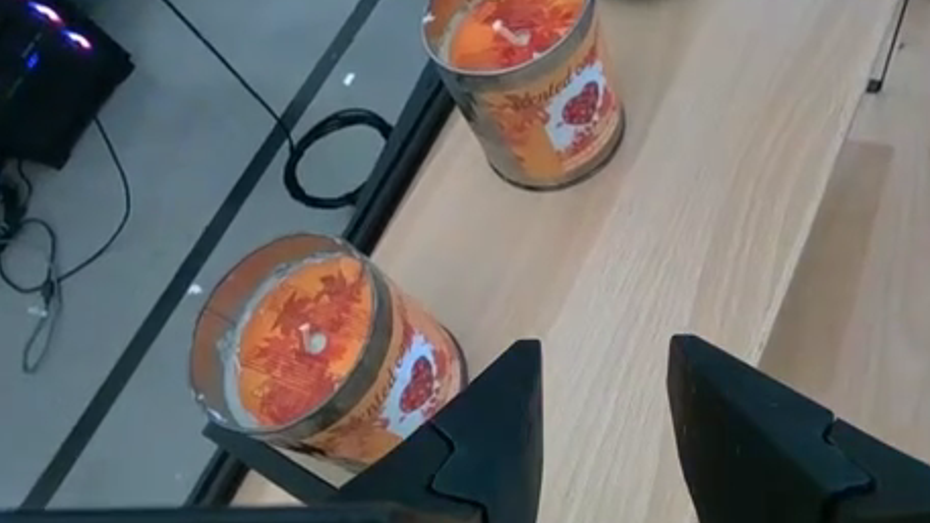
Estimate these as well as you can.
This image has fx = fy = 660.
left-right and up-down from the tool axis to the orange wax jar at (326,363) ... left: 8.8 centimetres, down: 6.8 centimetres
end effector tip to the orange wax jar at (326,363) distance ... 15.9 centimetres
